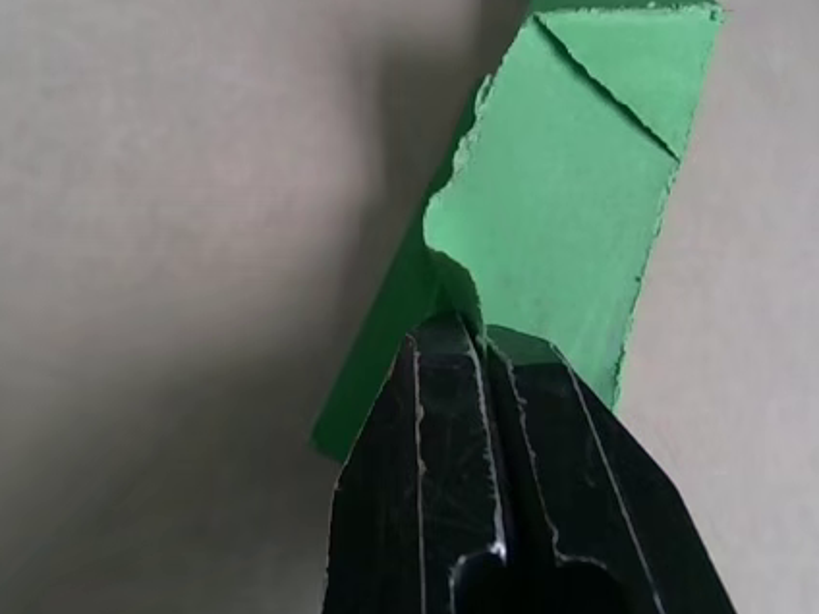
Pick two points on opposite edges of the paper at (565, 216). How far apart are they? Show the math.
Actual size ≈ 3.8 cm
Edge pixels: (447, 160), (648, 255)
Apparent size = sqrt((648 - 447)^2 + (255 - 160)^2) = 222 px
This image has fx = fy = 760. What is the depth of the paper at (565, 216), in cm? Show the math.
Distance = focal length * actual size / apparent size = 760 * 3.8 / 222 = 13.0 cm
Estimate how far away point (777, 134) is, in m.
0.170
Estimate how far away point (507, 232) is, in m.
0.118
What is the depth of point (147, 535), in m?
0.081
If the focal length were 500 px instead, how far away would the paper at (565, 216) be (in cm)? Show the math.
Distance = focal length * actual size / apparent size = 500 * 3.8 / 222 = 8.6 cm
